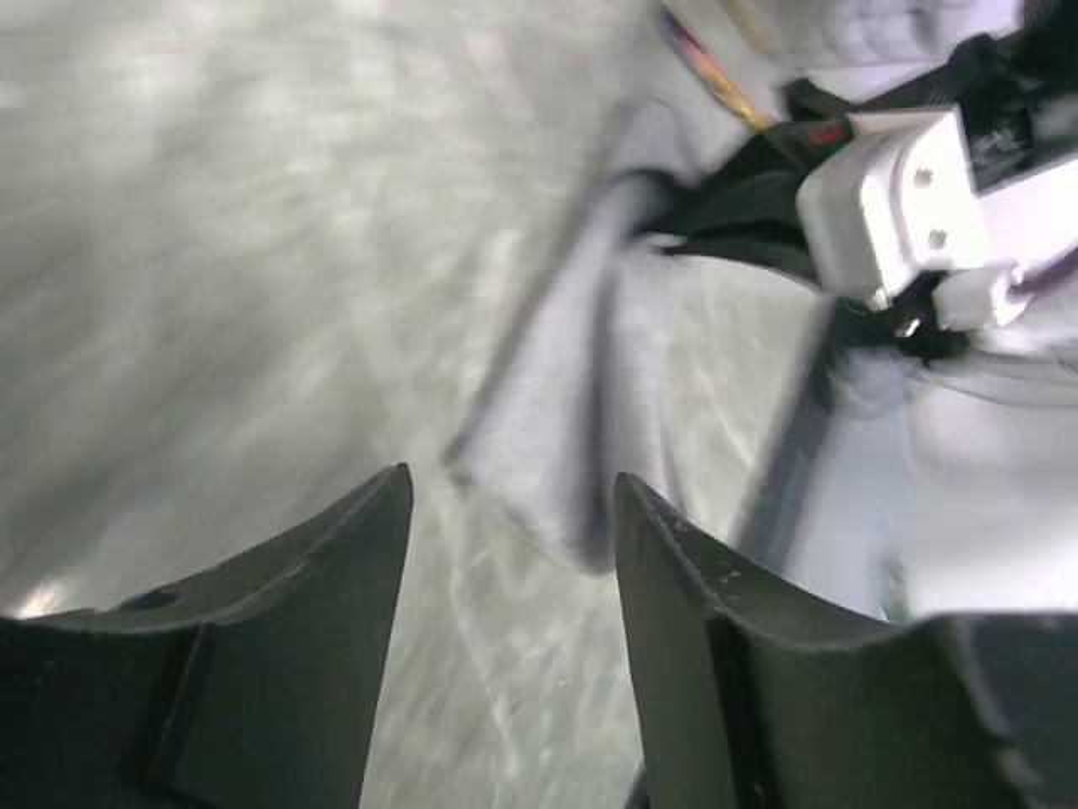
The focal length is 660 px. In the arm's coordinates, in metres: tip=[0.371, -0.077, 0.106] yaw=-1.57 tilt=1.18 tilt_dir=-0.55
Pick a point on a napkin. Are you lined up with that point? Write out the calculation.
Napkin: pixel (565, 405)
Spot straight below the gripper: (282, 466)
Gap right in the image ~ 0.146 m
Gap up in the image ~ 0.024 m
Image right, in the arm's axes = (cos(yaw), sin(yaw)) = (cos(-1.57), sin(-1.57)) = (0.001, -1.000)
Image up, in the arm's axes = (-sin(yaw), cos(yaw)) = (1.000, 0.001)
Move = gap right * image right + gap up * image up = 0.146 * (0.001, -1.000) + 0.024 * (1.000, 0.001) = (0.024, -0.146) m
Goal = tip + move = (0.371, -0.077) + (0.024, -0.146) = (0.395, -0.223) m
Distance to move = sqrt(0.024**2 + (-0.146)**2) = 0.148 m
Lined up (within 0.02 m)? 0.148 >= 0.02, so no
